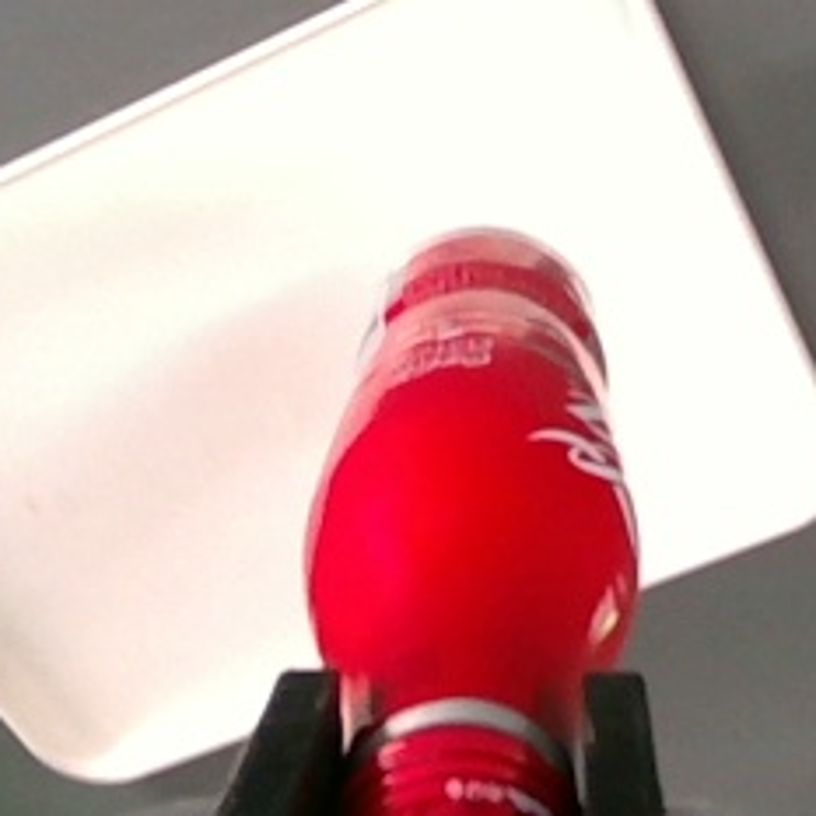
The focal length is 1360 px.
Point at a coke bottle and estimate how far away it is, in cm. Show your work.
Position in the image: (471, 555)
Edge pixels: (316, 635), (625, 635)
Size in pixels = 625 - 316 = 309 px
Real size: about 4.0 cm
Distance = focal length * real size / size in pixels = 1360 * 4.0 / 309 = 17.6 cm
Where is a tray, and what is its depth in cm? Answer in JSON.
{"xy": [145, 404], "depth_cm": 52.7}
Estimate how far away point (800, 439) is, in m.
0.54
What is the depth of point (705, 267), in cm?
50.7
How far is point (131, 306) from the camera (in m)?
0.51
